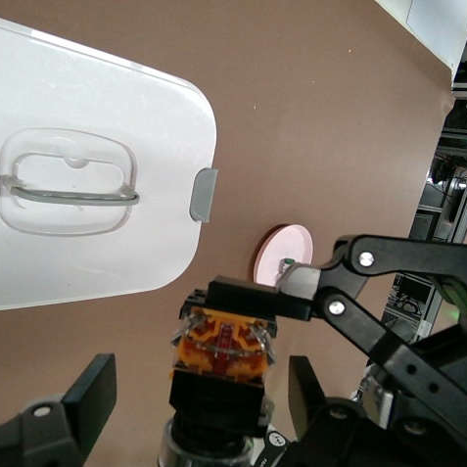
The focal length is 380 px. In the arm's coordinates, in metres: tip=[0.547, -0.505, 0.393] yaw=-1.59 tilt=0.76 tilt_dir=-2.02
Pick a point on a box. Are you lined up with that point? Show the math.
Box: pixel (57, 245)
Spot straight below the gripper: (33, 235)
Error right in the picture: about 0.018 m
Error up in the picture: about -0.015 m
Picture right, in the arm's axes = (cos(yaw), sin(yaw)) = (cos(-1.59), sin(-1.59)) = (-0.019, -1.000)
Picture up, in the arm's axes = (-sin(yaw), cos(yaw)) = (1.000, -0.019)
Move = error right * picture right + error up * picture up = 0.018 * (-0.019, -1.000) + (-0.015) * (1.000, -0.019) = (-0.015, -0.018) m
New position = tip + move = (0.547, -0.505) + (-0.015, -0.018) = (0.532, -0.523) m
Length of the move = sqrt((-0.015)^2 + (-0.018)^2) = 0.023 m
Lined up (within 0.02 m)? 0.023 >= 0.02, so no
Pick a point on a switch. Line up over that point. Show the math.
Switch: pixel (219, 367)
Spot straight below the gripper: (33, 235)
Error right in the picture: about -0.015 m (as if seen from straight overhead; perspective puts the point's pixel right of the landing spot)
Error up in the picture: about 0.036 m (as if seen from straight overhead; perspective puts the point's pixel below the landing spot)
Picture right, in the arm's axes = (cos(yaw), sin(yaw)) = (cos(-1.59), sin(-1.59)) = (-0.019, -1.000)
Picture up, in the arm's axes = (-sin(yaw), cos(yaw)) = (1.000, -0.019)
Move = error right * picture right + error up * picture up = -0.015 * (-0.019, -1.000) + 0.036 * (1.000, -0.019) = (0.036, 0.014) m
New position = tip + move = (0.547, -0.505) + (0.036, 0.014) = (0.583, -0.491) m
Length of the move = sqrt(0.036^2 + 0.014^2) = 0.039 m
Already lined up (within 0.02 m)? 0.039 >= 0.02, so no
